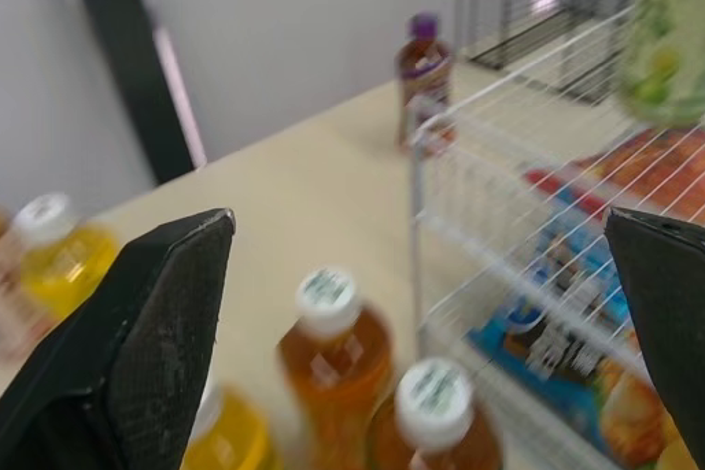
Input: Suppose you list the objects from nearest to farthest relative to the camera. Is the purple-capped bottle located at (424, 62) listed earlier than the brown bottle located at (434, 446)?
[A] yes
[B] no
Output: B
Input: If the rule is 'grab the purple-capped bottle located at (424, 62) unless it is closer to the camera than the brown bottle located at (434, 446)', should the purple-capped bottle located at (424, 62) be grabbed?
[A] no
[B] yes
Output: B
